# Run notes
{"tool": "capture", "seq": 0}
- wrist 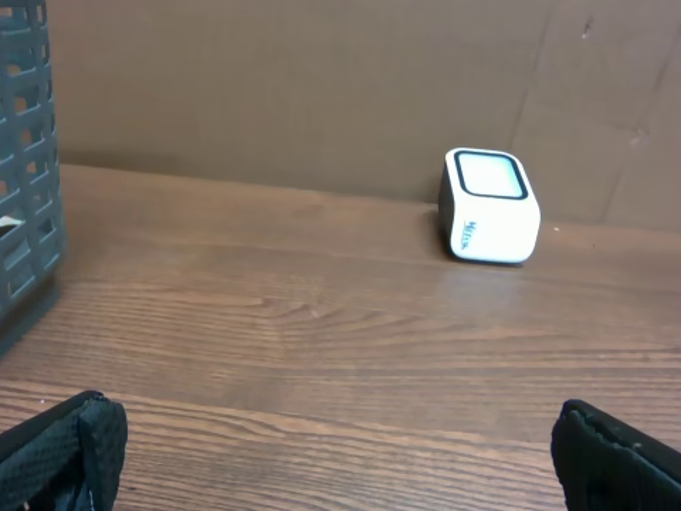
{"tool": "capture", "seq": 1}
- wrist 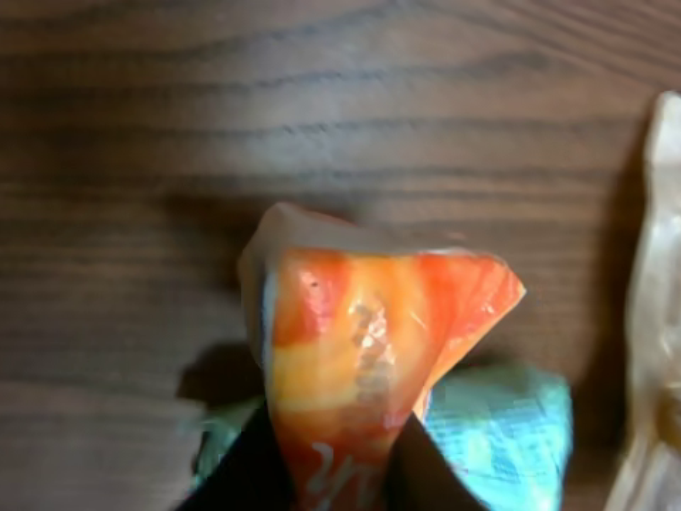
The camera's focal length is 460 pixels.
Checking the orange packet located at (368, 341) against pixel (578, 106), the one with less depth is the orange packet located at (368, 341).
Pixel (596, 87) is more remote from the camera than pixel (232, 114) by 2.8 cm.
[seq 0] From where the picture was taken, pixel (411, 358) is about 35.7 cm away.
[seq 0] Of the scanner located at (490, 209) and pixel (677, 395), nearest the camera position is pixel (677, 395).
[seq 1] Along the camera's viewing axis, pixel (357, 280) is 6.8 cm out.
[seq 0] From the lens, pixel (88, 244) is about 45.5 cm away.
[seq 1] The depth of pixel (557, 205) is 15.8 cm.
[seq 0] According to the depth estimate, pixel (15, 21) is 26.7 cm from the camera.
